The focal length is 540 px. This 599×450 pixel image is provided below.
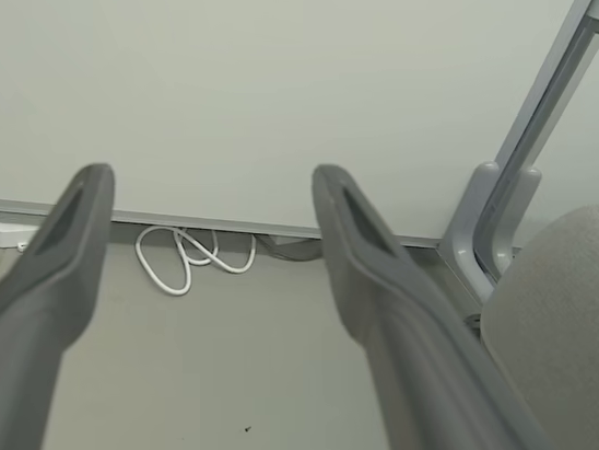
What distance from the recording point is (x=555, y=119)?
865mm

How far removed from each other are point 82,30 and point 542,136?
0.710 meters

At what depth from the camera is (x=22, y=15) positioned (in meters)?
0.587

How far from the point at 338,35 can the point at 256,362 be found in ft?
1.482

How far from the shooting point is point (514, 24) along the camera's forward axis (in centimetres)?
74.6

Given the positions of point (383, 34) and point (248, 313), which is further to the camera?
point (248, 313)

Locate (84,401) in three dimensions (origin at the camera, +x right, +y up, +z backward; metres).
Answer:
(-0.250, -0.205, -0.631)

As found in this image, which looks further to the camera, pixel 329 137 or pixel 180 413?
pixel 329 137

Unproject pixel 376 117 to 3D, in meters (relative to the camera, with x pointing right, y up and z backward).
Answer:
(0.113, 0.158, -0.793)

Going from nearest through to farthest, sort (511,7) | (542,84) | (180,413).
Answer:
(180,413) → (511,7) → (542,84)

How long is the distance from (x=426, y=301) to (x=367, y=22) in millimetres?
686

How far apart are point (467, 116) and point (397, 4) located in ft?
0.725

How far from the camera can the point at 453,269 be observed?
3.163 feet

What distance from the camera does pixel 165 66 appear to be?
669 mm

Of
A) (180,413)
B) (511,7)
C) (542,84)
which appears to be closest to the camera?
(180,413)

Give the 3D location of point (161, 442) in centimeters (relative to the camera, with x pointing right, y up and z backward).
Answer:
(-15.6, -24.3, -62.5)

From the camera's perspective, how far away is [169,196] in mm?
798

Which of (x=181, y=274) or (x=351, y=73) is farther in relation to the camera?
(x=181, y=274)

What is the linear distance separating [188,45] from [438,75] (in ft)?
1.179

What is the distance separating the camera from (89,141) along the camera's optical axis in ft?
2.334

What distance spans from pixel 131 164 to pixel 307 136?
26.0 cm

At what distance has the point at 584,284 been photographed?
602 mm

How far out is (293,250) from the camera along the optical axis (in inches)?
37.44
